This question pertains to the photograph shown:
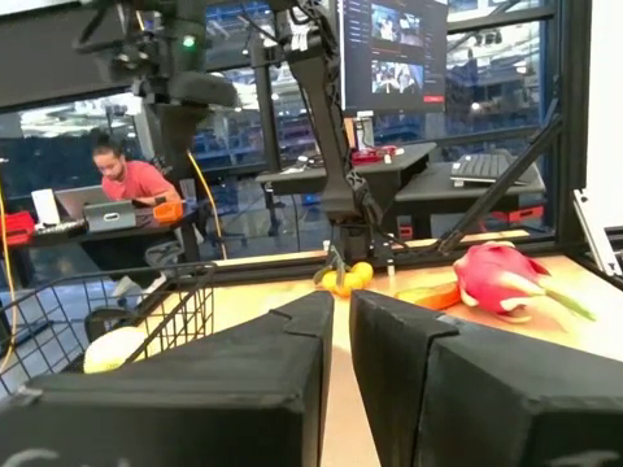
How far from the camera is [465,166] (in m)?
1.192

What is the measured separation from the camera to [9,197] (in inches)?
133.20

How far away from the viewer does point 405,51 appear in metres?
1.226

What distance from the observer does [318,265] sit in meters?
0.854

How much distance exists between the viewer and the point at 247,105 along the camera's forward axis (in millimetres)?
3368

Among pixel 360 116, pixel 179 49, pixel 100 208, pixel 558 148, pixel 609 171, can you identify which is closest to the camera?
pixel 179 49

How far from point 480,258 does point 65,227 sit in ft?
8.165

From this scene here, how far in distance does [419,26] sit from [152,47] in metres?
1.033

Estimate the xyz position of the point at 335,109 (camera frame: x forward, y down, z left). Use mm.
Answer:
(689, -203, -39)

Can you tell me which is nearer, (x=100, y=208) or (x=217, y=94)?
(x=217, y=94)

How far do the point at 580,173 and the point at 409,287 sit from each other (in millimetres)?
342

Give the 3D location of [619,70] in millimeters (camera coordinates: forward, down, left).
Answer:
(2570, -990, -1873)

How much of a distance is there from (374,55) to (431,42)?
0.322 m

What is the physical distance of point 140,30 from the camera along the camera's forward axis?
46.0 centimetres

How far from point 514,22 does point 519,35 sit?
0.351 ft

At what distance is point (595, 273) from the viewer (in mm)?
686

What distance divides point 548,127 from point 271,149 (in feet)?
2.727

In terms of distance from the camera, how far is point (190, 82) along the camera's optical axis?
0.473m

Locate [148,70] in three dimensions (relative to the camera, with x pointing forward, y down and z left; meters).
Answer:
(0.465, -0.182, 0.182)

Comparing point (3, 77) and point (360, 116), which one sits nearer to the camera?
point (360, 116)

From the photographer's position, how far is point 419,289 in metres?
0.642

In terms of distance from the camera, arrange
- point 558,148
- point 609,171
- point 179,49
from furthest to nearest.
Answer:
point 609,171 > point 558,148 > point 179,49
